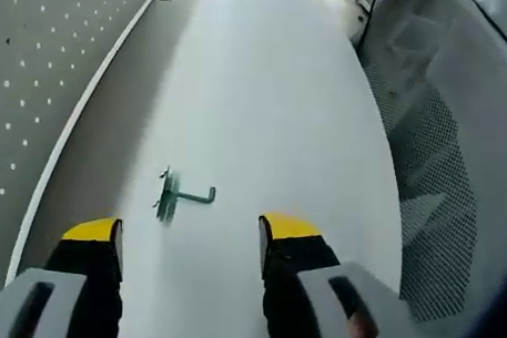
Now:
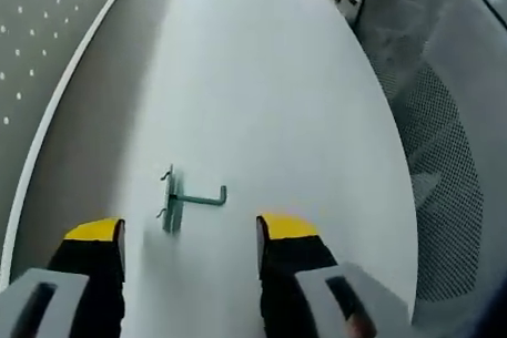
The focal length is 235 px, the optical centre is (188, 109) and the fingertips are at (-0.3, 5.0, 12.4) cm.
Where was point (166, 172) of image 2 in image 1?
[165, 171]
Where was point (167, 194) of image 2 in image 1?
[163, 190]
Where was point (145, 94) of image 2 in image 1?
[159, 108]
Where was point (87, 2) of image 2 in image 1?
[110, 24]
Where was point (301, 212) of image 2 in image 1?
[299, 213]
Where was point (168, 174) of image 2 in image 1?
[165, 173]
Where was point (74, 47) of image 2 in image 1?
[96, 66]
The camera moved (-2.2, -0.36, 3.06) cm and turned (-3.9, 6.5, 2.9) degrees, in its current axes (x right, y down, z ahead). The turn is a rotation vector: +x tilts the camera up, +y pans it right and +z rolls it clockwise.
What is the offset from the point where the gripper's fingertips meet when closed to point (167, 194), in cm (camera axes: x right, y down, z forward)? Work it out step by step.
In image 1: (163, 190)
Lens distortion: small
With the camera's turn undone = (163, 190) rotated by (3.9, -6.5, -2.9) degrees = (140, 176)
Shift in x = 140 - 167 = -27 px
Pixels from centre = 140 - 188 = -48 px
Depth = (focal length × move right - pixels from centre × move ahead) / shift = (235 × (-2.2) - (-48) × 3.06) / (-27) = (-517 - (-146.88)) / (-27) = -370.12 / (-27) = 13.7 cm
Right of the camera ≈ -1.3 cm
Down from the camera ≈ 5.2 cm
Offset = (right, down, depth) - fingertips = (-1.3, 5.2, 13.7) - (-0.3, 5.0, 12.4) = (-1.0, 0.2, 1.3) cm
Would closing now pinch that exact spot? maybe
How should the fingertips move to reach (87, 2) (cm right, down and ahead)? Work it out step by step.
In image 1: (110, 24)
Lens distortion: too large to triangulate
Depth by eye ≈ 25.2 cm
Right of the camera ≈ -12.7 cm
Down from the camera ≈ -13.4 cm
Offset = (right, down, depth) - fingertips = (-12.7, -13.4, 25.2) - (-0.3, 5.0, 12.4) = (-12.4, -18.4, 12.8) cm
Would closing now pinch that exact spot? no
